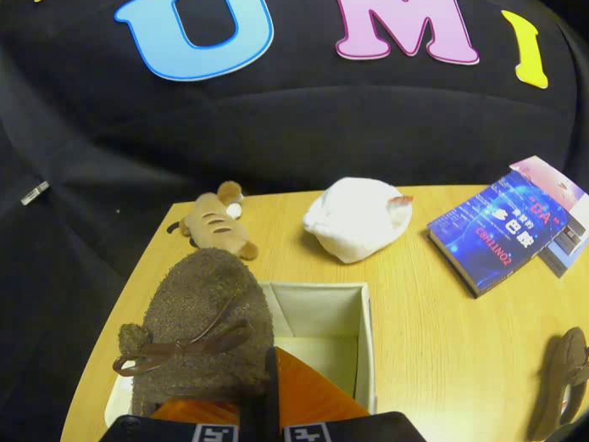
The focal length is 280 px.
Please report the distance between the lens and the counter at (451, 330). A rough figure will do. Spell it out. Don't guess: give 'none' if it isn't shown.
Thirty-three centimetres

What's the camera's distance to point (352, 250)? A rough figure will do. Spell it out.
Forty-two centimetres

